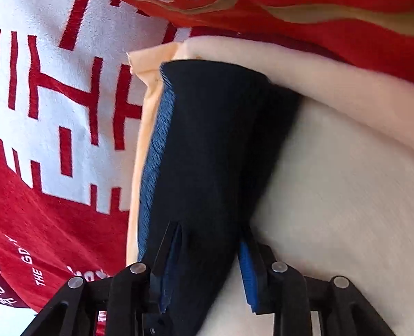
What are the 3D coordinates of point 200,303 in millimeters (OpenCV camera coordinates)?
(-5, 94, 127)

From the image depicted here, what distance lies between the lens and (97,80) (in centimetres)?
19.5

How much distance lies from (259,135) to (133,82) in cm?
17.8

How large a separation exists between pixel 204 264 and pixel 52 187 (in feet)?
0.830

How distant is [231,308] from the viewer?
11.0 cm

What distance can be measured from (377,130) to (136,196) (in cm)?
29.6

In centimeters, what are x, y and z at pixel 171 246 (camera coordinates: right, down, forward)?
(-1.6, 3.5, 8.9)

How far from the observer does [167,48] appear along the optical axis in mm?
189

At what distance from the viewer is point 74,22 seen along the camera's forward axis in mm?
152

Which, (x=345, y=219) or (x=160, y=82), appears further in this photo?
(x=160, y=82)

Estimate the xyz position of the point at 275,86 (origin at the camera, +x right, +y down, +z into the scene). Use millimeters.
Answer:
(31, -37, 87)

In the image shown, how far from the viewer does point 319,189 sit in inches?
2.81

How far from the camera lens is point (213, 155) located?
10.4 cm

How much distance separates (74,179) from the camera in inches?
9.70

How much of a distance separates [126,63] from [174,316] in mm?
251

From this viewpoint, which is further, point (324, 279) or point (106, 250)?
point (106, 250)

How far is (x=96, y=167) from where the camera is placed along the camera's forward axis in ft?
0.818

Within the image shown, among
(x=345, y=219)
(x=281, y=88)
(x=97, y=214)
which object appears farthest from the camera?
(x=97, y=214)

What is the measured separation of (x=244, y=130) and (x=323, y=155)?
1.58 inches

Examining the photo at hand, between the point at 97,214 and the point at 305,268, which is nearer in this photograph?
the point at 305,268

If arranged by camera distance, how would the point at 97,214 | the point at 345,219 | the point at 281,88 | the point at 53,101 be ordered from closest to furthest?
1. the point at 345,219
2. the point at 281,88
3. the point at 53,101
4. the point at 97,214

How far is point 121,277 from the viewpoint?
0.067 m

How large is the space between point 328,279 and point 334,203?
0.031m
